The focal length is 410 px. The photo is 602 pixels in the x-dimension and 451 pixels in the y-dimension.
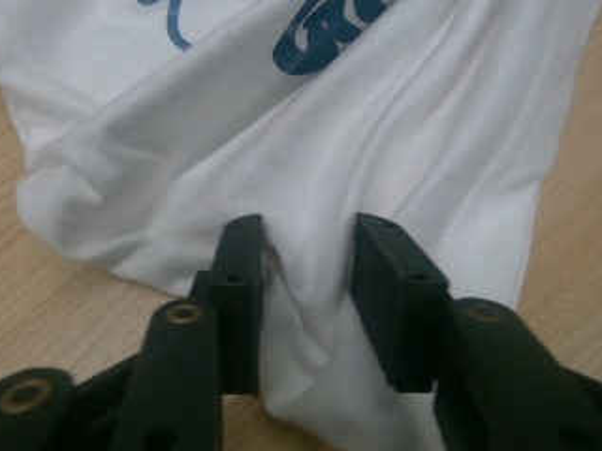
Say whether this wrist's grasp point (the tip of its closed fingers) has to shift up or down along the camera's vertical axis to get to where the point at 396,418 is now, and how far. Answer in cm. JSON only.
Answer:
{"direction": "down", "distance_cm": 3.3}

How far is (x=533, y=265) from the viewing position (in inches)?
4.95

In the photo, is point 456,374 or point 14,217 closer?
point 456,374

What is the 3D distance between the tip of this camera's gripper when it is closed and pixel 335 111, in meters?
0.042

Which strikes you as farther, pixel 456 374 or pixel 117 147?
pixel 117 147

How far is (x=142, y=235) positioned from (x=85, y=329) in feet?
0.113

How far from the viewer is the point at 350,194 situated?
103mm

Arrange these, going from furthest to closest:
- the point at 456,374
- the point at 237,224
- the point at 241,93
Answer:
the point at 241,93 > the point at 237,224 > the point at 456,374

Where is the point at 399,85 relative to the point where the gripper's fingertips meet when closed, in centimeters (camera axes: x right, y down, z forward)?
(3.0, -5.0, 1.2)

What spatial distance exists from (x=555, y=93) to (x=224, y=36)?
4.13 inches

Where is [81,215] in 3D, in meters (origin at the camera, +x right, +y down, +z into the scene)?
(-0.051, -0.002, 0.091)

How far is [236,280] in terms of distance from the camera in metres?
0.074

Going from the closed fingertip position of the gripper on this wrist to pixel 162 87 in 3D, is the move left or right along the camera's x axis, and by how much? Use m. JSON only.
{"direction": "left", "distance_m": 0.035}

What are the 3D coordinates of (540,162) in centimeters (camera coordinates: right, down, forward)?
(6.9, -1.8, 12.4)

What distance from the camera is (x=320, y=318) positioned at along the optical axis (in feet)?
0.305

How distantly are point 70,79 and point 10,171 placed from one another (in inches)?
1.40

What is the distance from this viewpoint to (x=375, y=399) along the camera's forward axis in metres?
0.087

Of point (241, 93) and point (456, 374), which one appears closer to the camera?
point (456, 374)

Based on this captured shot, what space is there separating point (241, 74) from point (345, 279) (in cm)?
6.4

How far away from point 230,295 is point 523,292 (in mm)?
87

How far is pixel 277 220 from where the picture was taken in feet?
0.328

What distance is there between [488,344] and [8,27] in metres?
0.151

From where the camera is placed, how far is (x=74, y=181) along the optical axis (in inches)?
3.61

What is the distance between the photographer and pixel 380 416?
8.7 centimetres

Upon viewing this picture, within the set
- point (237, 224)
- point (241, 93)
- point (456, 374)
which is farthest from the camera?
point (241, 93)

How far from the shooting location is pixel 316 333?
9.2 cm

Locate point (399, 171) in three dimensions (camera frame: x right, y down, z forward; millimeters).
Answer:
(26, -14, 112)
